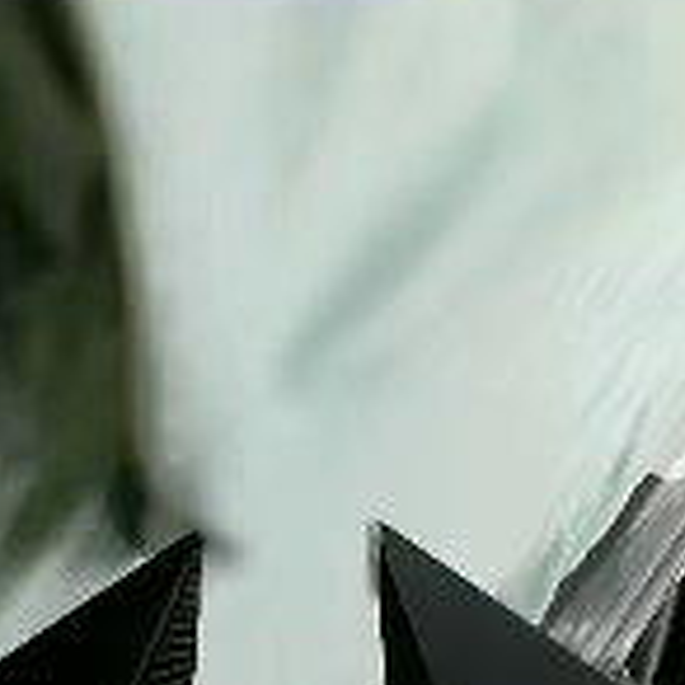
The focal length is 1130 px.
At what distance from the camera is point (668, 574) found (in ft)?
2.432

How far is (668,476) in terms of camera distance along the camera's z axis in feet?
2.268

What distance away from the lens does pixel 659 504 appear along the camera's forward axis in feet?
2.316

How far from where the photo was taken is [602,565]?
62.1 centimetres

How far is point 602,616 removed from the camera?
0.695 metres

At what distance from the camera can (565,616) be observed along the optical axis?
604 mm

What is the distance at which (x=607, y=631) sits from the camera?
696mm

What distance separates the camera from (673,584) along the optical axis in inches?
29.57
